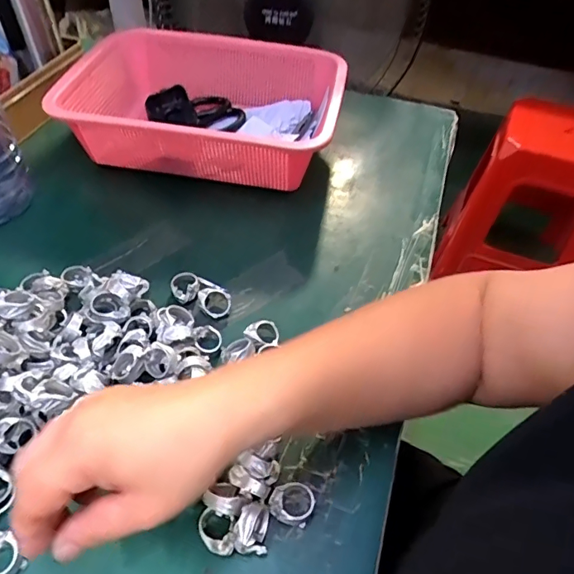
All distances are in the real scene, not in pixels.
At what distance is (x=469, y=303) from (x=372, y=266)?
0.492ft

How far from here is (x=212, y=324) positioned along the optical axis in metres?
0.413

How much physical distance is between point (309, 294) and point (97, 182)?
0.909 ft

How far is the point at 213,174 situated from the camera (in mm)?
522

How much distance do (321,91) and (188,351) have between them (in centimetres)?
36.9

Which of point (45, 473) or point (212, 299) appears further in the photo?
point (212, 299)

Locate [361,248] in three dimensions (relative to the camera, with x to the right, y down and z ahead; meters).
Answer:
(0.075, -0.039, 0.484)

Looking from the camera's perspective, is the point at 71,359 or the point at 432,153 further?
the point at 432,153

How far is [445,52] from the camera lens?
6.798ft

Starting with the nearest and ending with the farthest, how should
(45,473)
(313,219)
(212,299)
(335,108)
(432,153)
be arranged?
(45,473), (212,299), (335,108), (313,219), (432,153)

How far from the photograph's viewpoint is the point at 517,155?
110.9cm

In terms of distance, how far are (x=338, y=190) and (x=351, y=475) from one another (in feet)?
1.047

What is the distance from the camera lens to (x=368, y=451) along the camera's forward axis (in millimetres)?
348

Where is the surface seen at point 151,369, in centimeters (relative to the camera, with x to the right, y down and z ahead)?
(-10.2, 6.2, 36.3)

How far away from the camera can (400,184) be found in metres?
0.547

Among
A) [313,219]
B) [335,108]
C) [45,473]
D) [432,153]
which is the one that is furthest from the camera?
[432,153]

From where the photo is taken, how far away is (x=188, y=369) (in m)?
0.355

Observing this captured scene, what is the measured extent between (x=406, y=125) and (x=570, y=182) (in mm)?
659

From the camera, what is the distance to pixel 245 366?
0.907 feet

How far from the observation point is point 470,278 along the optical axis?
0.344 metres

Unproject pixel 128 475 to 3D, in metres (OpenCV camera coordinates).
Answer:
(-0.072, 0.086, 0.217)

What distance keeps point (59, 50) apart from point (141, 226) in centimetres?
29.6

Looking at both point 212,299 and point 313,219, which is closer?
point 212,299
